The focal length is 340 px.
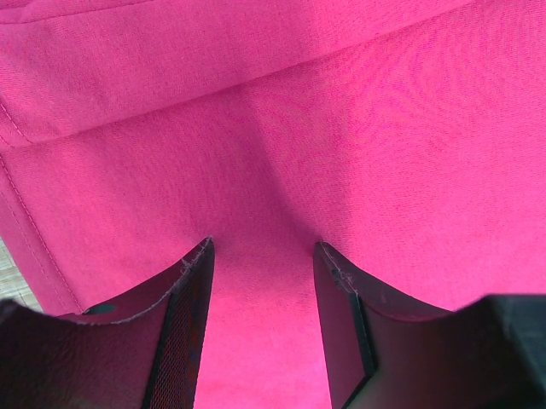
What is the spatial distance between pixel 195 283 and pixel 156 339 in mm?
38

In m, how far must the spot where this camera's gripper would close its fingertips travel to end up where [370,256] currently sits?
0.05

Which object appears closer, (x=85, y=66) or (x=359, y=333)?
(x=359, y=333)

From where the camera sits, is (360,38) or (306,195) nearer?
(360,38)

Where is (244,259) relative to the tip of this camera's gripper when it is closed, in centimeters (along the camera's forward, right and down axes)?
(0.4, -1.0, 0.6)

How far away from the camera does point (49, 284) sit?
0.17 m

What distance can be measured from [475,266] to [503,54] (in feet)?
0.30

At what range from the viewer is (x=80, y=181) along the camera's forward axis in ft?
0.47

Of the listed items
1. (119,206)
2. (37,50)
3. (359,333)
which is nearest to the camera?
(359,333)

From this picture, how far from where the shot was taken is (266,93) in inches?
4.89

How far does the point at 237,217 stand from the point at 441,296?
0.11 m

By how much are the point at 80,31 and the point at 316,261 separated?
12.0 centimetres

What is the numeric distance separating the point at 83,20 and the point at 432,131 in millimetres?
131

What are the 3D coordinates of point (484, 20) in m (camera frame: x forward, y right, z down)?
(0.116, 0.073, -0.065)

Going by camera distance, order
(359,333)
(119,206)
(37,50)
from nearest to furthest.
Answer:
(359,333)
(37,50)
(119,206)

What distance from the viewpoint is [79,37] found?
0.11m

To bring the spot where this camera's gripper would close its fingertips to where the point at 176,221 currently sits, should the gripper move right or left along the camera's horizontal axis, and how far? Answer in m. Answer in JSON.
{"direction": "left", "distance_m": 0.039}

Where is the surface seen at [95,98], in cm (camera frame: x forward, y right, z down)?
(12.1, -6.5, -3.9)

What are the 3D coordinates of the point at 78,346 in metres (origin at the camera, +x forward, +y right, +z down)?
(0.046, -0.027, 0.019)

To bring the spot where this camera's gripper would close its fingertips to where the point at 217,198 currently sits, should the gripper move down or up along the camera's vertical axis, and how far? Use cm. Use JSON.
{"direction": "up", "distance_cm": 2.2}

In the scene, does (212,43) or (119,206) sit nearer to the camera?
(212,43)

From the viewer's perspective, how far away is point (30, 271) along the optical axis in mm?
162

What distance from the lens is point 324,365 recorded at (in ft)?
0.59

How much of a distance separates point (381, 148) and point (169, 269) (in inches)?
3.61

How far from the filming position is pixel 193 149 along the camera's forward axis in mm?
134

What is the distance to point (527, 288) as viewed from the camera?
15.8 cm

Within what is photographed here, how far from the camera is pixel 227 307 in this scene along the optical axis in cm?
16.4
